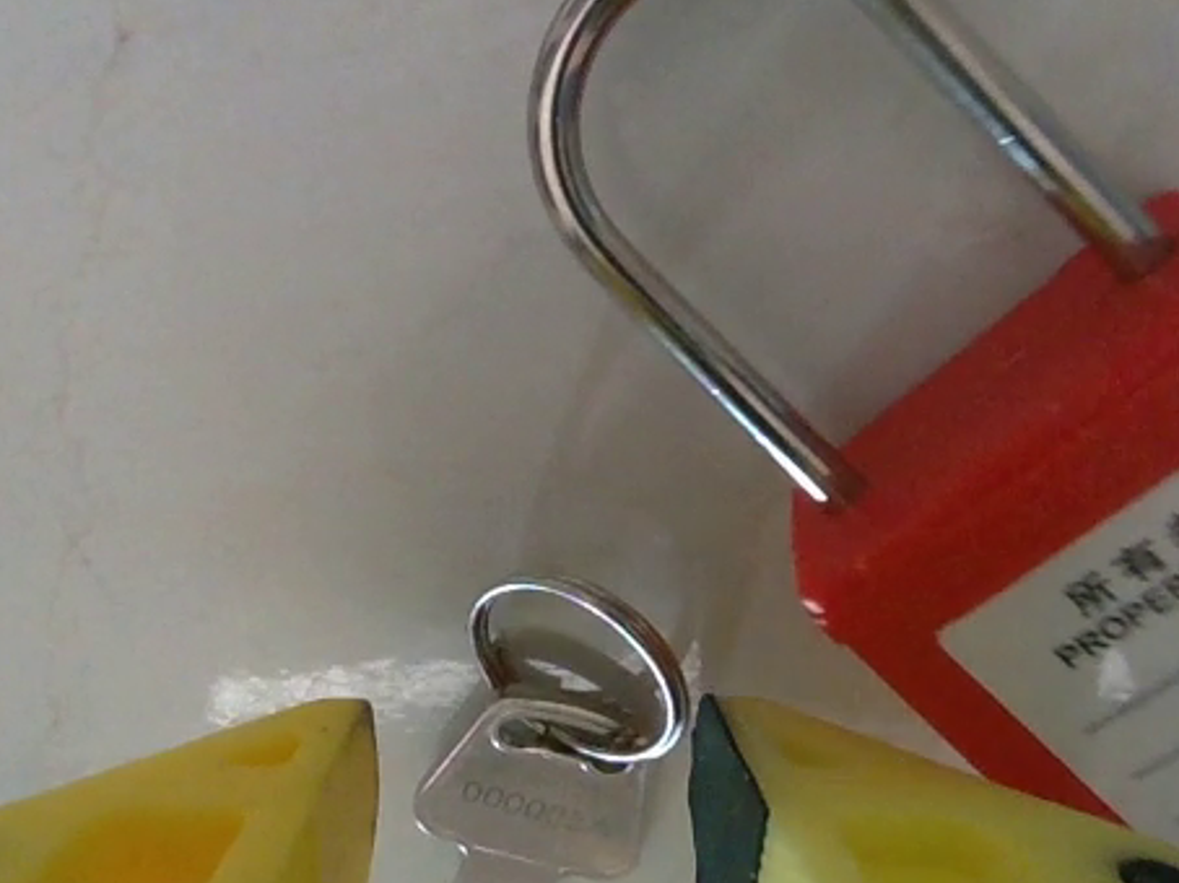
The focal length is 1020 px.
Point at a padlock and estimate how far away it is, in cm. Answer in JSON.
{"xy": [1086, 546], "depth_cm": 6.7}
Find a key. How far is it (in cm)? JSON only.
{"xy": [533, 814], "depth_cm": 10.6}
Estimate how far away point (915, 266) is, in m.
0.083
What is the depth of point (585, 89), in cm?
8.4
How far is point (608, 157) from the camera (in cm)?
8.5
